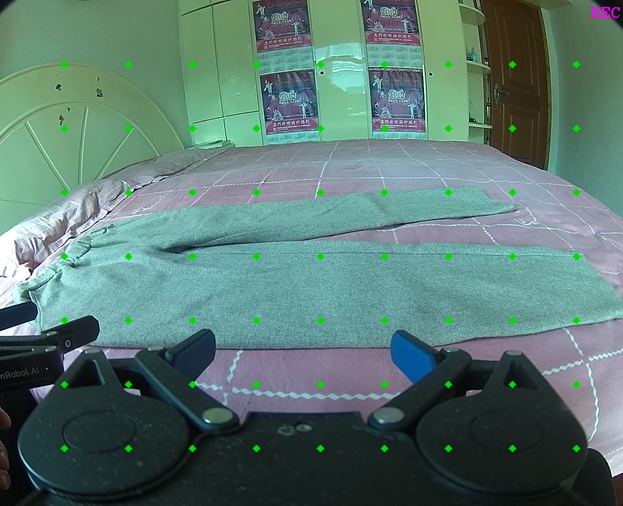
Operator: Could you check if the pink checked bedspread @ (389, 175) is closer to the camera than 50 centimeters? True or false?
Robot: false
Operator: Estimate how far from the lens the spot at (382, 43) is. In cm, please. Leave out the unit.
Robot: 149.1
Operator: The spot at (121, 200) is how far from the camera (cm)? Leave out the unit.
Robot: 80.8
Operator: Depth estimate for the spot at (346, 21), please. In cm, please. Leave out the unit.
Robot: 143.5
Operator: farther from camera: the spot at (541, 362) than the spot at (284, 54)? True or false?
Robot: false
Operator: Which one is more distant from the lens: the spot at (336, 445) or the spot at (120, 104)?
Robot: spot at (120, 104)
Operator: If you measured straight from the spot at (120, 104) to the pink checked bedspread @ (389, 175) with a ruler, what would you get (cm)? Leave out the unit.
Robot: 142.1
